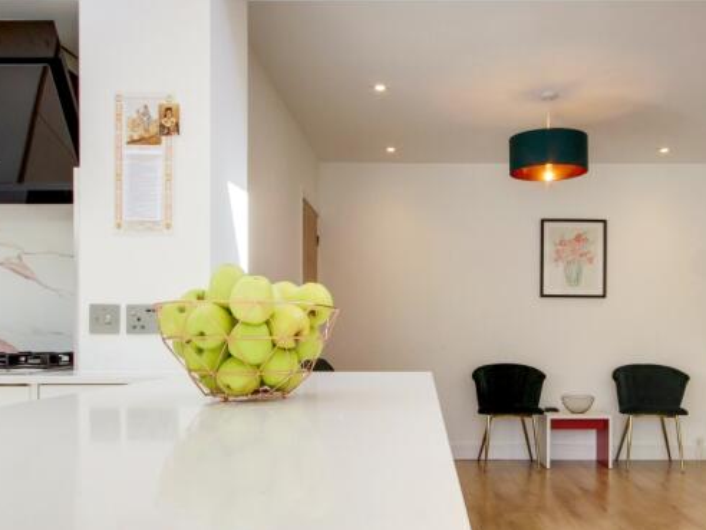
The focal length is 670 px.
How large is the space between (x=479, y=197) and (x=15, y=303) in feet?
12.1

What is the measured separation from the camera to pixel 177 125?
2369 millimetres

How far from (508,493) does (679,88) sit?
8.79 feet

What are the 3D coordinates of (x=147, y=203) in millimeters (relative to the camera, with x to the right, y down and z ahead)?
(-669, -193, 2363)

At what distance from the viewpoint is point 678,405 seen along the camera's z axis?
5.15 metres

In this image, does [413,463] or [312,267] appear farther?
[312,267]

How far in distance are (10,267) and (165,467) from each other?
2922 millimetres

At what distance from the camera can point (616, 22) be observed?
3039mm

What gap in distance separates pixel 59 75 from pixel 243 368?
6.67ft

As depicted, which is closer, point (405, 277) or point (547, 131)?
point (547, 131)

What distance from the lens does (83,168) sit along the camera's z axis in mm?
2403

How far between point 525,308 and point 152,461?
5241 millimetres

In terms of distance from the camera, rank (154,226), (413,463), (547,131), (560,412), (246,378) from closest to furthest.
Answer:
(413,463)
(246,378)
(154,226)
(547,131)
(560,412)

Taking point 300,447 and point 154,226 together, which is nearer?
point 300,447

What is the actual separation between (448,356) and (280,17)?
10.7 feet

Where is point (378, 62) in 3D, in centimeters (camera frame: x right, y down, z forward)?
(15, -104, 365)

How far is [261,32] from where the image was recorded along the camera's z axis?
3325 millimetres

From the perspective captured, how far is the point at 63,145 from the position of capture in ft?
9.08

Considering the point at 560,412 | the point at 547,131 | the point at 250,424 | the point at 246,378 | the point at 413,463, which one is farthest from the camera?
the point at 560,412

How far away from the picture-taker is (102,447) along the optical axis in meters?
0.64

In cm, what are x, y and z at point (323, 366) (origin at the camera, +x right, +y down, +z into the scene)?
(-17, 66, 429)

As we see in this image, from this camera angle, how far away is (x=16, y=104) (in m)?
2.67

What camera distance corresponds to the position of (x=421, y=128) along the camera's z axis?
4.77 metres
